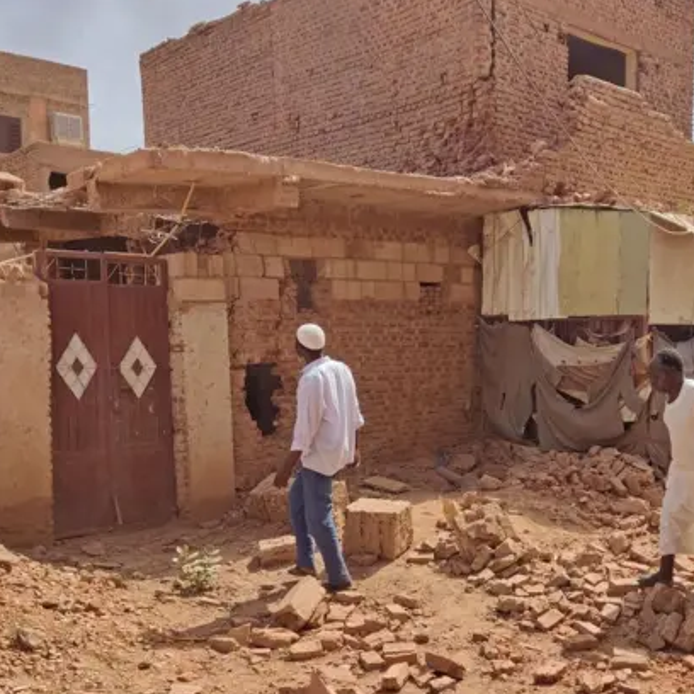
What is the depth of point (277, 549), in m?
6.13
